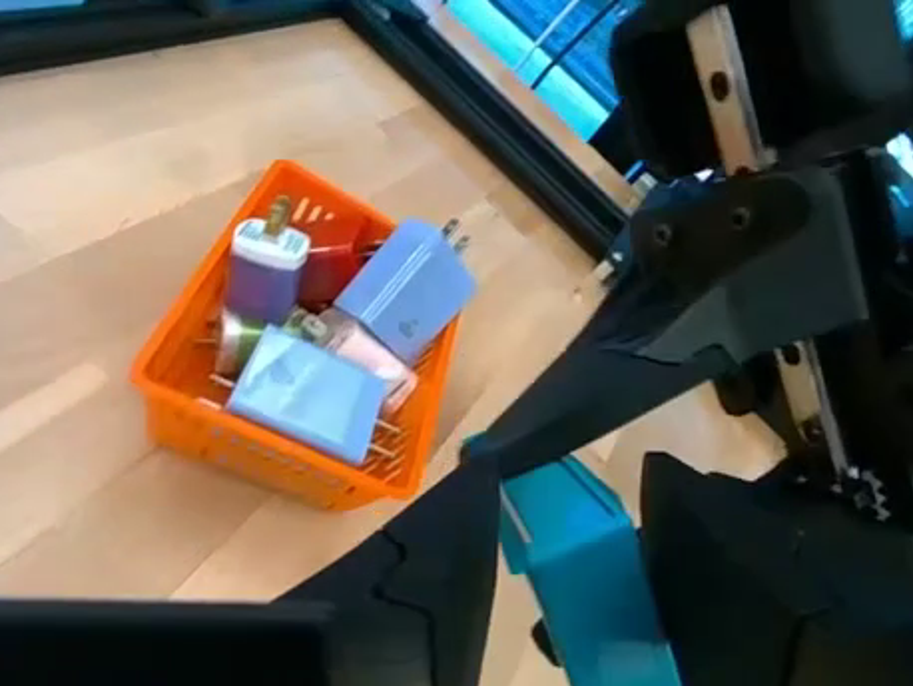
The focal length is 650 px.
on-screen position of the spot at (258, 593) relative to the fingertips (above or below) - Below
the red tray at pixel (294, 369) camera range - 256 millimeters
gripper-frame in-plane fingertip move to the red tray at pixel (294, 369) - 96 millimeters left, 34 millimeters down
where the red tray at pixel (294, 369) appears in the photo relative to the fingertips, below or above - Above
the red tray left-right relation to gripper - Left
